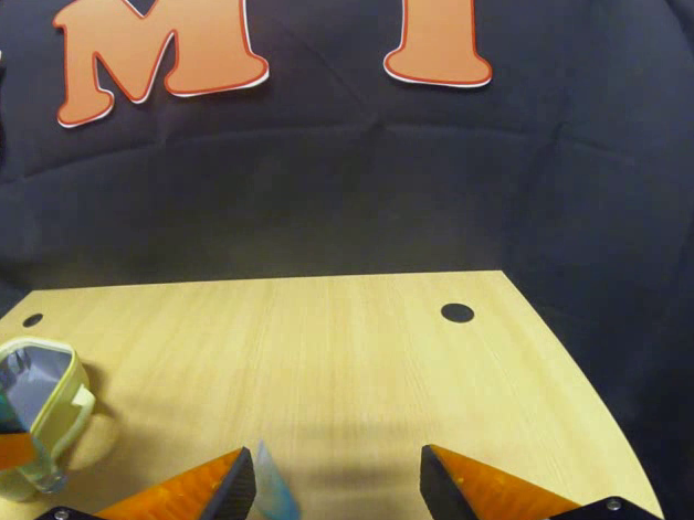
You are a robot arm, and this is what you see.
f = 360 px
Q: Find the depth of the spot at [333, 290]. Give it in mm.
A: Around 590 millimetres.
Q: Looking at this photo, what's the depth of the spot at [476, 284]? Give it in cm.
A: Around 59.1 centimetres.
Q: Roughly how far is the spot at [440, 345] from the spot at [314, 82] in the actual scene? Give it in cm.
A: Around 44.1 centimetres.
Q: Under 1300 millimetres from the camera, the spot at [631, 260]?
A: Yes.
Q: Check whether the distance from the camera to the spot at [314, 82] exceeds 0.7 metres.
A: No.
